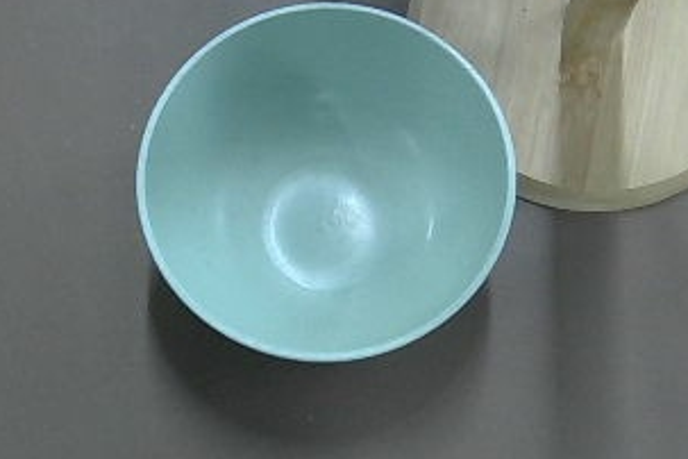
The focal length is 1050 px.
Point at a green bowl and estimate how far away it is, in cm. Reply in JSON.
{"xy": [328, 169], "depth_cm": 42.3}
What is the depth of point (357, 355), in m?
0.358
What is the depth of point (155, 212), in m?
0.376
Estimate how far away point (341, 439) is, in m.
0.410
